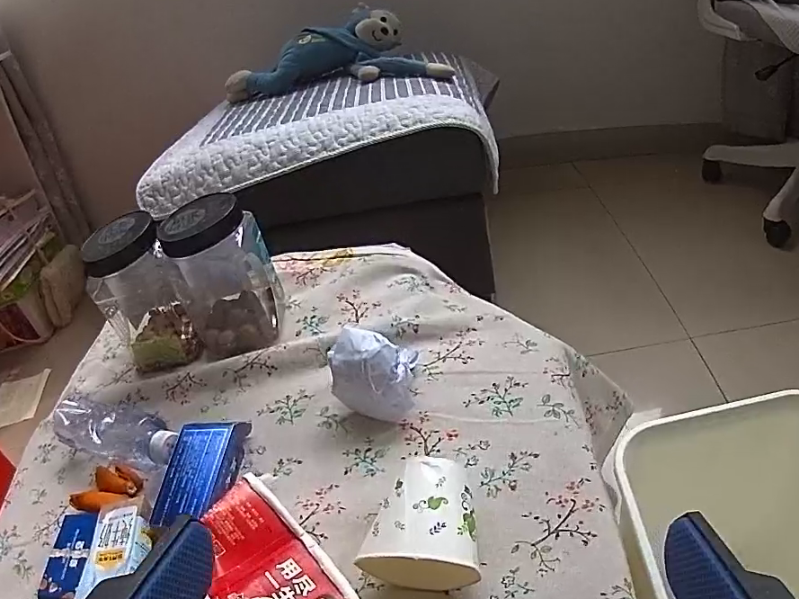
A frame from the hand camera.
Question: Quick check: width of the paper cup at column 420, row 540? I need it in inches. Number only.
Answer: 2.7

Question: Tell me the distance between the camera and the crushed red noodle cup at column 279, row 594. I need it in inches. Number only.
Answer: 13.2

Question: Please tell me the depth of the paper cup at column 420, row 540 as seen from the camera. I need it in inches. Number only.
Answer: 13.3

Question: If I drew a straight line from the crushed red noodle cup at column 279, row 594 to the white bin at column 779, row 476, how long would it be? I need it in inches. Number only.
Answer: 17.6

